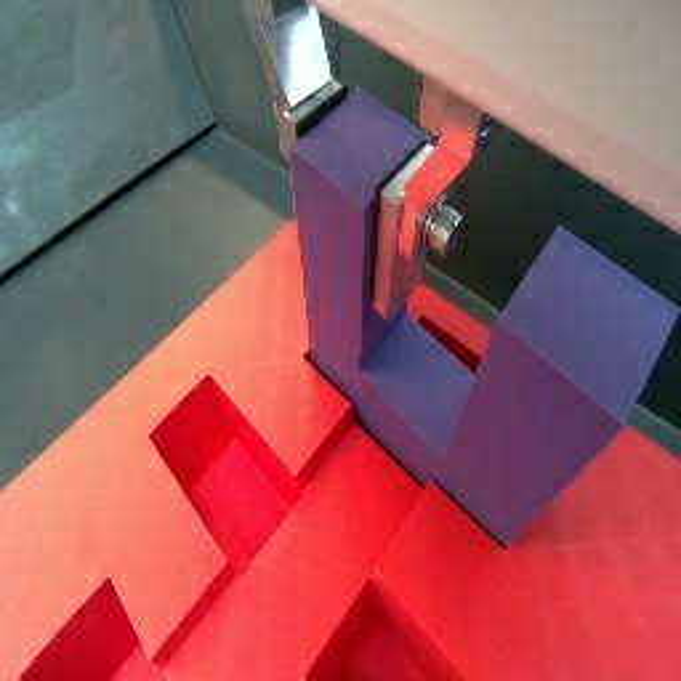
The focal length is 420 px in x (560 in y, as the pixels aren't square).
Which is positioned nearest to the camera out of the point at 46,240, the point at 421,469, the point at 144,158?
the point at 421,469

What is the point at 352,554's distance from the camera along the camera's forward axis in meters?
0.158

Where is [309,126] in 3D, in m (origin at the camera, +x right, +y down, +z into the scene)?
(-0.007, -0.051, 0.132)

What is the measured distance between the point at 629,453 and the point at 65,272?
1.262ft

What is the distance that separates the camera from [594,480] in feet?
0.499

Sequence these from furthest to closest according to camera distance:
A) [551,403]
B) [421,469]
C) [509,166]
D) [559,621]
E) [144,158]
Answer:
[144,158] > [509,166] > [421,469] > [559,621] > [551,403]

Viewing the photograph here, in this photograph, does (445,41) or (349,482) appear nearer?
(445,41)

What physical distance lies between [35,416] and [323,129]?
0.247m

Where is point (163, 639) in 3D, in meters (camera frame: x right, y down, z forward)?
(-0.058, 0.078, 0.142)

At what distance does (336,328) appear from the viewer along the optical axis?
0.169 meters

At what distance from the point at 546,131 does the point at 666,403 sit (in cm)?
20.9

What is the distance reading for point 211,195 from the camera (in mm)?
368

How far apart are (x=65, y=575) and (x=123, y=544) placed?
0.073ft

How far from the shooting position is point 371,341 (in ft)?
0.549

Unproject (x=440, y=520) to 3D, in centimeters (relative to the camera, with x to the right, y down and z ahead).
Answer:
(3.9, 4.9, 15.1)

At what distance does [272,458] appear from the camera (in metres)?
0.184

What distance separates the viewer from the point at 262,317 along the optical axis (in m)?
0.213

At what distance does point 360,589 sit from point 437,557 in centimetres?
3.0

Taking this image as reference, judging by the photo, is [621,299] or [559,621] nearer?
[621,299]

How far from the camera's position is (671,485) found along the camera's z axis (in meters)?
0.148

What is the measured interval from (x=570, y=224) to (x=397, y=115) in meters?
0.140

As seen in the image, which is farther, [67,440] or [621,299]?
[67,440]

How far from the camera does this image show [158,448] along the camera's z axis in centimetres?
19.1
